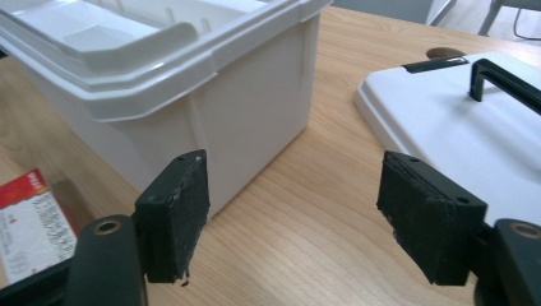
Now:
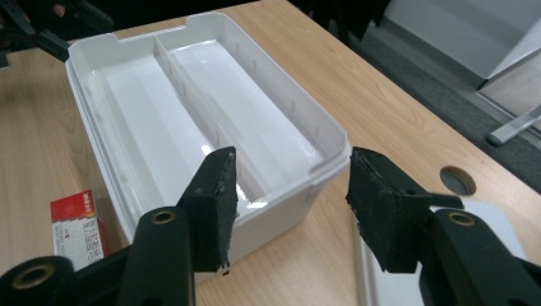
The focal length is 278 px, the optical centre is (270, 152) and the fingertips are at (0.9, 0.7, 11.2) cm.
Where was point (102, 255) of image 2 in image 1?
[67, 224]
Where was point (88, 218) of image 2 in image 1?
[39, 195]
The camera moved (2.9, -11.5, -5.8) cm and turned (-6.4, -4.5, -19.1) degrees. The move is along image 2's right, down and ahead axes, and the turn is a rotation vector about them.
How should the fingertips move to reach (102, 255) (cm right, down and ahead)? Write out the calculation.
Match in image 1: (67, 224)
Lens distortion: small
Without the rotation = (67, 224) rotated by (6.4, 4.5, 19.1) degrees = (94, 127)
Shift in y = 127 - 255 = -128 px
Pixels from centre = 127 - 152 = -25 px
Depth = (focal length · move down - pixels from centre · move ahead) / shift = (278 · (-11.5) - (-25) · (-5.8)) / (-128) = (-3197 - 145) / (-128) = -3342 / (-128) = 26.1 cm
Right of the camera ≈ -15.9 cm
Down from the camera ≈ 9.8 cm
Offset = (right, down, depth) - fingertips = (-15.9, 9.8, 26.1) - (0.9, 0.7, 11.2) = (-16.8, 9.1, 14.9) cm
If I closed now, would that point be between the fingertips? no
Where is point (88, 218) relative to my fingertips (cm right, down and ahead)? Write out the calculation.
Match in image 1: (39, 195)
Lens distortion: small
Without the rotation = (39, 195) rotated by (6.4, 4.5, 19.1) degrees = (76, 93)
Shift in y = 93 - 218 = -125 px
Pixels from centre = 93 - 152 = -59 px
Depth = (focal length · move down - pixels from centre · move ahead) / shift = (278 · (-11.5) - (-59) · (-5.8)) / (-125) = (-3197 - 342.2) / (-125) = -3539.2 / (-125) = 28.3 cm
Right of the camera = (x - centre x) · depth / focal length = (88 - 270) · 28.3 / 278 = -18.5 cm
Down from the camera = (y - centre y) · depth / focal length = (218 - 152) · 28.3 / 278 = 6.7 cm
Offset = (right, down, depth) - fingertips = (-18.5, 6.7, 28.3) - (0.9, 0.7, 11.2) = (-19.4, 6.0, 17.1) cm
If I closed now, would that point be between the fingertips? no
